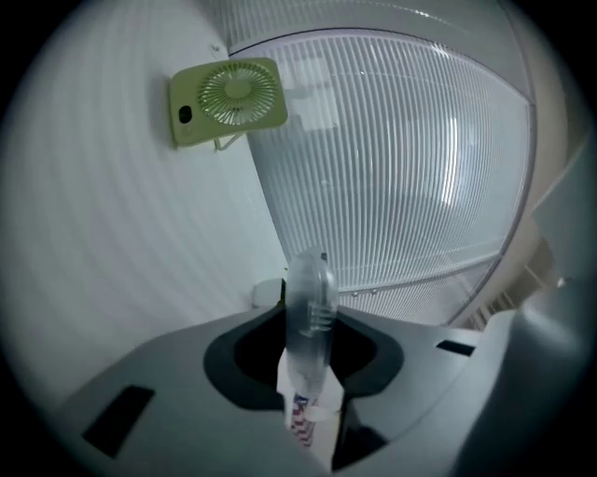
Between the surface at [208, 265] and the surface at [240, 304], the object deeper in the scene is the surface at [240, 304].
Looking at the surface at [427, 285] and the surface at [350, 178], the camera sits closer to the surface at [350, 178].
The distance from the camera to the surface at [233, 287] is 25.0 centimeters.
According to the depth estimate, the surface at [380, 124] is 30.4 centimeters from the camera.
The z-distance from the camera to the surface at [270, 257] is 43.5 centimeters.
